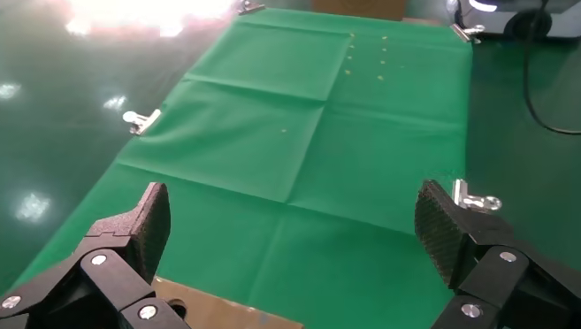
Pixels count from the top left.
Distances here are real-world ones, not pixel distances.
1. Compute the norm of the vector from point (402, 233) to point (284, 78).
17.4 in.
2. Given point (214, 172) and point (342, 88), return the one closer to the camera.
Point (214, 172).
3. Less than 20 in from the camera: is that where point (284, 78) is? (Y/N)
N.
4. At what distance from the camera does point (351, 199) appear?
25.7 in.
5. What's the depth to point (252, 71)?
35.0 in.
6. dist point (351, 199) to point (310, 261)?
5.3 in.
